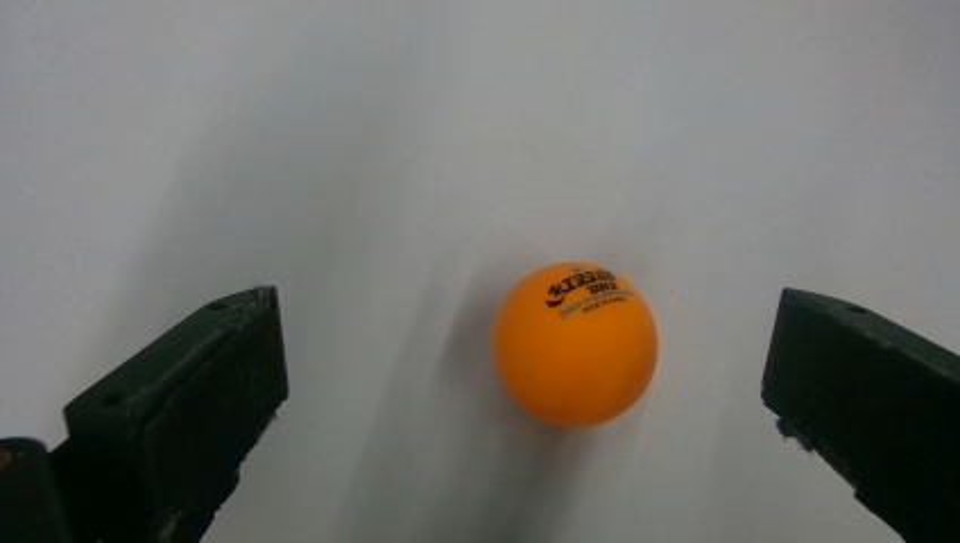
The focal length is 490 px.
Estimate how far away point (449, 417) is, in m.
0.146
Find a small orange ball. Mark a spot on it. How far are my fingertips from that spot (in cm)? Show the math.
Where the fingertips would meet: pixel (521, 304), depth ≈ 11.4 cm
Small orange ball: pixel (573, 331), depth ≈ 11.0 cm
Ahead = object depth − fingertip depth = 11.0 − 11.4 = -0.4 cm
Right of the fingertips ≈ 1.1 cm
Down from the fingertips ≈ 0.6 cm
Distance = √(ahead² + right² + down²) = √((-0.4)² + 1.1² + 0.6²) = 1.3 cm
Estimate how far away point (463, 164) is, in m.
0.160
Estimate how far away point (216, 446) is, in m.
0.066
